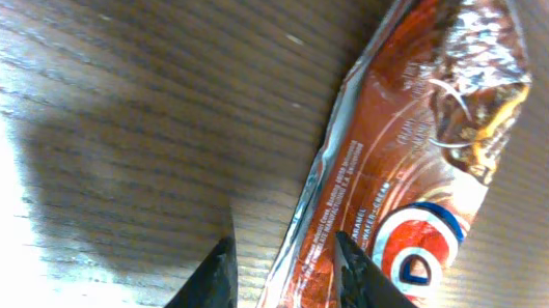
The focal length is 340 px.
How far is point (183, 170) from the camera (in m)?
0.087
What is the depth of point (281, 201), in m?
0.103
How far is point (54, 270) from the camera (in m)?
0.080
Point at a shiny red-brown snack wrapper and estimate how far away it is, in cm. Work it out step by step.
Position in the image: (415, 143)
Opposite edges: (328, 125), (486, 191)
Span in pixels = √((486 − 328)² + (191 − 125)²) = 171 px
Physical span ≈ 4.8 cm
Distance from the camera = focal length × physical span / span in pixels = 340 × 4.8 / 171 = 9.5 cm
